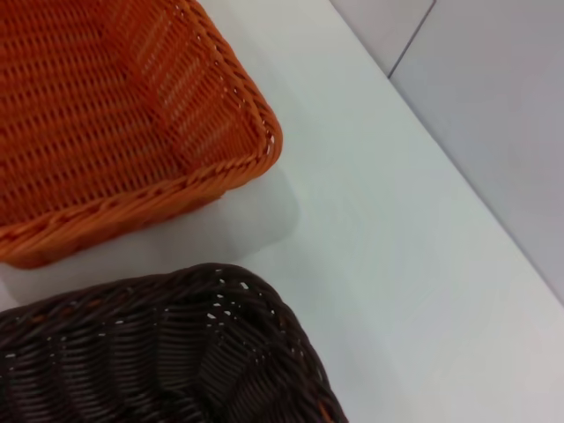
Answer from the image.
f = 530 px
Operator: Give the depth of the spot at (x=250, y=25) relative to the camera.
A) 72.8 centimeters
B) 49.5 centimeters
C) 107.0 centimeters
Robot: B)
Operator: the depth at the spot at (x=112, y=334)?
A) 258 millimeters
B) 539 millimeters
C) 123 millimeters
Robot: A)
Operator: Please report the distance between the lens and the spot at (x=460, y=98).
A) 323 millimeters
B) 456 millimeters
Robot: B)
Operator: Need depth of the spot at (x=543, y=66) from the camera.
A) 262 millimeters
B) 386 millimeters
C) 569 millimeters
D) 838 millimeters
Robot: B)
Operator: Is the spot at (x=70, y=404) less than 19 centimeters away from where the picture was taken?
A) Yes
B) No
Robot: B)
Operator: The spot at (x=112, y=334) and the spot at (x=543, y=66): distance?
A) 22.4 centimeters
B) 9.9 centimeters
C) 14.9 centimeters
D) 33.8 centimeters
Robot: D)
